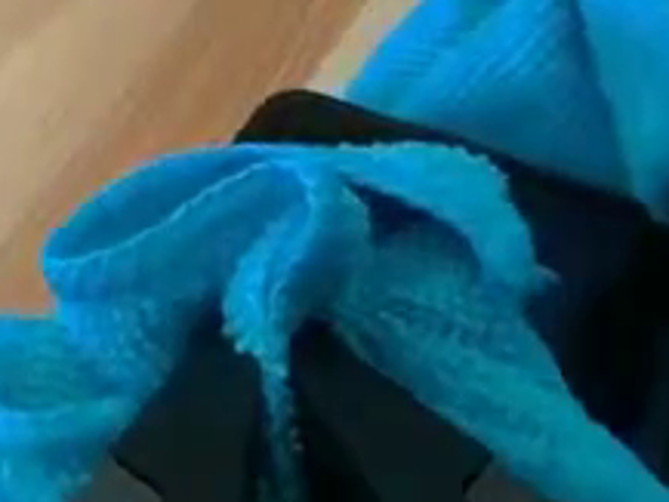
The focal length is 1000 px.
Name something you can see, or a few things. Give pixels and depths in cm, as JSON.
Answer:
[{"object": "cloth", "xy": [476, 297], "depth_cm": 11.3}]

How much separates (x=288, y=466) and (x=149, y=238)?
0.03 meters

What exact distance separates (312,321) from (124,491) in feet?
0.12

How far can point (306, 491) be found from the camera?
9.1 centimetres

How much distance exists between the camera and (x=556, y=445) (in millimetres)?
106

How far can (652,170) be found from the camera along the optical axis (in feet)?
0.43

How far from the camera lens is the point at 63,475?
9.8 cm

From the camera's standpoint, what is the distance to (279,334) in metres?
0.10

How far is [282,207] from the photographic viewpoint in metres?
0.10

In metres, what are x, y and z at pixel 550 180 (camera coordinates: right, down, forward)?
(0.028, -0.010, 0.138)

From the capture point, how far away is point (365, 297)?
0.354 feet

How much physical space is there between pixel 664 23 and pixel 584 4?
0.035ft

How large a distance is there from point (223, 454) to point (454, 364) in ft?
0.13

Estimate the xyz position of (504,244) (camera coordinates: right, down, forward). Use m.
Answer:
(0.018, -0.001, 0.116)

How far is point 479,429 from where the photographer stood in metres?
0.11
